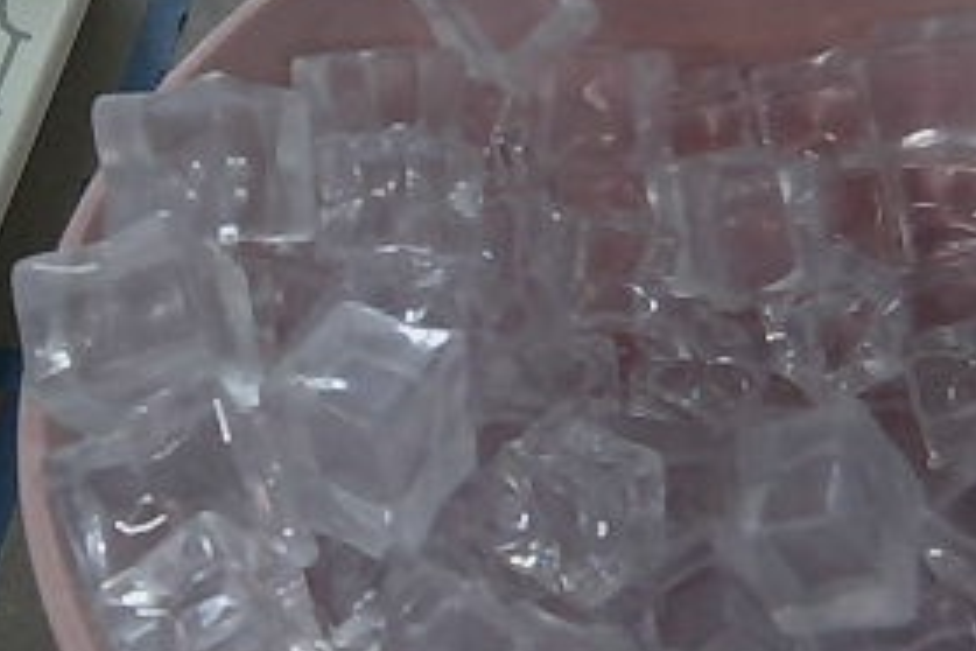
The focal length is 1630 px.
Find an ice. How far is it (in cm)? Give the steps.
Position in the image: (134, 320)
Endpoints: (22, 344), (245, 300)
Size in the image = √((245 - 22)² + (344 - 300)²) = 227 px
Actual size ≈ 2.9 cm
Depth = focal length × actual size / size in the image = 1630 × 2.9 / 227 = 20.8 cm
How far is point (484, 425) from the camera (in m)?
0.230
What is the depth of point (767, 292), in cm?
24.4
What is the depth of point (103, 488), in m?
0.198
